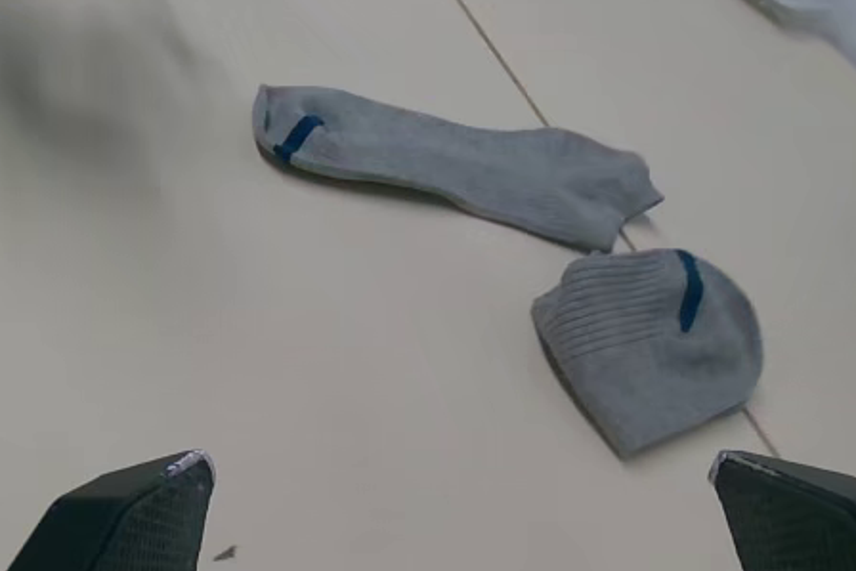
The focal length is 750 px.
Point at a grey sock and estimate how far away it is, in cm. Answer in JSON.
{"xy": [551, 182], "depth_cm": 37.2}
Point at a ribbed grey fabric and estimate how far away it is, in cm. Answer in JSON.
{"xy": [648, 335], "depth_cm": 30.4}
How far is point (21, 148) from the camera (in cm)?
28.0
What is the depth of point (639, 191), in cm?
39.2
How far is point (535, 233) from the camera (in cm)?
35.4
